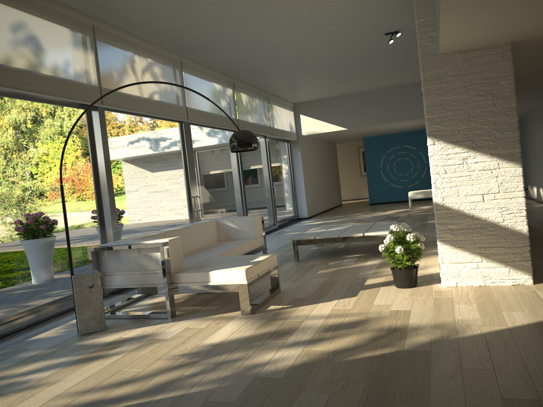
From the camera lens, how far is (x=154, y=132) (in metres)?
6.18

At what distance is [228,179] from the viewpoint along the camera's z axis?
8241 mm

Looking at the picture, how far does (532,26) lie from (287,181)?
8.83 m

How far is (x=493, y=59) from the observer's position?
377cm

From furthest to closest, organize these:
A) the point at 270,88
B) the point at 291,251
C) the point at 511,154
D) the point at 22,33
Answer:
the point at 270,88
the point at 291,251
the point at 22,33
the point at 511,154

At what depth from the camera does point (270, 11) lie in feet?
18.2

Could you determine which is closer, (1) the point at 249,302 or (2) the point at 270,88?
(1) the point at 249,302

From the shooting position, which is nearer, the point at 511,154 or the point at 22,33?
the point at 511,154

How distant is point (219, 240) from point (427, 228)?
149 inches

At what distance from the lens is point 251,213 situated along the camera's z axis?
9322 millimetres

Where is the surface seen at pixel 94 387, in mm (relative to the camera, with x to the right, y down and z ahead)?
(-1002, 1072, 2657)

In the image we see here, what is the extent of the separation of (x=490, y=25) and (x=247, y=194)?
639 cm

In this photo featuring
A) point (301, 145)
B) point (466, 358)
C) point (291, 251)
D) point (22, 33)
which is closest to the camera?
point (466, 358)

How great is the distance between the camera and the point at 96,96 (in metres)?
5.09

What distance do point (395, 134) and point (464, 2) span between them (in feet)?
40.8

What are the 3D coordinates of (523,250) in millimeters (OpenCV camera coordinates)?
(2029, 431, 3785)

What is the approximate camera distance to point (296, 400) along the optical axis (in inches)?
87.8

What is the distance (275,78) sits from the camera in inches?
358

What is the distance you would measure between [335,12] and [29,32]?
11.3 ft

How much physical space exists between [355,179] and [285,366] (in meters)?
16.9

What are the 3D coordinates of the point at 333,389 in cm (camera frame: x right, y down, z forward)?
(30, 94, 231)

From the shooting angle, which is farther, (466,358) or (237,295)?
(237,295)

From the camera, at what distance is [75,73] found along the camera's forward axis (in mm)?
4811
